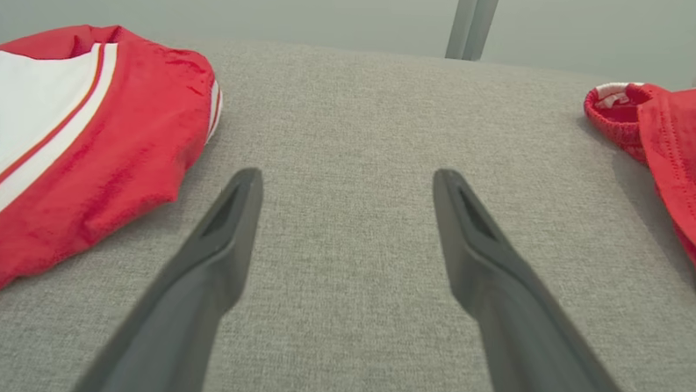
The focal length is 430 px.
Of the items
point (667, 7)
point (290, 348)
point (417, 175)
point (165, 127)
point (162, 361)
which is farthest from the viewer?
point (667, 7)

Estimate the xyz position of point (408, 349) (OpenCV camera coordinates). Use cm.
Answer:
(2.6, 6.5, 18.9)

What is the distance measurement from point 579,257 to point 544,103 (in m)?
0.181

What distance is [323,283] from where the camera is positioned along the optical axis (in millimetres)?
207

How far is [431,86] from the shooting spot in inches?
14.63

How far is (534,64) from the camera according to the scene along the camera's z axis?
76.5 cm

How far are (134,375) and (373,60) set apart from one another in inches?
15.42

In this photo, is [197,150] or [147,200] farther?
[197,150]

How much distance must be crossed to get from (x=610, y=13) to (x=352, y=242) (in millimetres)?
730

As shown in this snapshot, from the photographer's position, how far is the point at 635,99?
0.316 m

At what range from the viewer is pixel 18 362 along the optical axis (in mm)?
167

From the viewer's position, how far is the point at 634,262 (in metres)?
0.234

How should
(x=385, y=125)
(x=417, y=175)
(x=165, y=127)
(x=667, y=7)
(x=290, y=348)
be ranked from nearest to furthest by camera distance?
(x=290, y=348) < (x=165, y=127) < (x=417, y=175) < (x=385, y=125) < (x=667, y=7)

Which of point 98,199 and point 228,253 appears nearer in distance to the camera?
point 228,253

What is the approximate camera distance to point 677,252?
0.794 feet

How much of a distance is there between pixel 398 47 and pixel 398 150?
512 mm

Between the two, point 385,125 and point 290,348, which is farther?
point 385,125

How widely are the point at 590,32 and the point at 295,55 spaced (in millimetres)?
591

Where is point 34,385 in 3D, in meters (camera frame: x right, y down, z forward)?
(-0.120, 0.073, 0.163)

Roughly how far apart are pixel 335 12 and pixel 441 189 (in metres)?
0.675

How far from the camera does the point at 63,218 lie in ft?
0.624

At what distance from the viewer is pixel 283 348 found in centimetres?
18.4

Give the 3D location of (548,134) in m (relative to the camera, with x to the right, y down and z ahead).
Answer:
(0.149, -0.046, 0.320)
